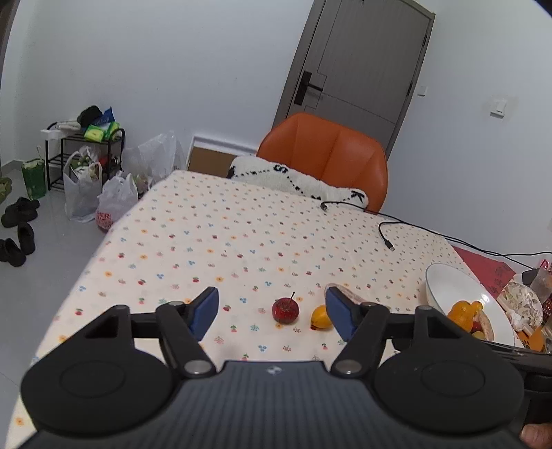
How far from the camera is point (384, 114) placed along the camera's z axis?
1560mm

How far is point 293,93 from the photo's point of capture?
1.463 meters

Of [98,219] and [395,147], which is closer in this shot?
[98,219]

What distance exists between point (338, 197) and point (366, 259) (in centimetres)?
46.2

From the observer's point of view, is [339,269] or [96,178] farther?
[96,178]

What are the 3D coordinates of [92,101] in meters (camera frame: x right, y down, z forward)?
(-1.282, -0.914, 1.309)

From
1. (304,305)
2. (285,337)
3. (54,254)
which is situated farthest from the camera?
(54,254)

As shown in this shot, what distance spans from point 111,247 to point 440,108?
171.1cm

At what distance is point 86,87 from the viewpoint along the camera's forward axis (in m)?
1.240

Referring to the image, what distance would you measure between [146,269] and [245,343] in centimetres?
12.5

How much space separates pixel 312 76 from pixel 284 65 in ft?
0.620

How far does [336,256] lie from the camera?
0.375m

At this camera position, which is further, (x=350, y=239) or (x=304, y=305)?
(x=350, y=239)

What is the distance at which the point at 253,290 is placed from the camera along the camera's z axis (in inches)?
10.48

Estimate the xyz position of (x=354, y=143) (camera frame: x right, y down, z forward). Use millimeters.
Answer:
(296, -322, 873)

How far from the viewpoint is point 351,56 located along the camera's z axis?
1.342 meters

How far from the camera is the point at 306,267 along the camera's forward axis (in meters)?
0.330

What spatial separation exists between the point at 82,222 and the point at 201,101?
1083 millimetres

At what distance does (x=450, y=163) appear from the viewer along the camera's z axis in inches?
43.90

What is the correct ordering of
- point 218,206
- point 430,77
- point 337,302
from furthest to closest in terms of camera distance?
1. point 430,77
2. point 218,206
3. point 337,302

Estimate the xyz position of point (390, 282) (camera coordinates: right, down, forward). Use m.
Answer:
(0.174, 0.077, 0.354)

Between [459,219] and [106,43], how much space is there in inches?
94.01

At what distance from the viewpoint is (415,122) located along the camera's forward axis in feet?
4.698
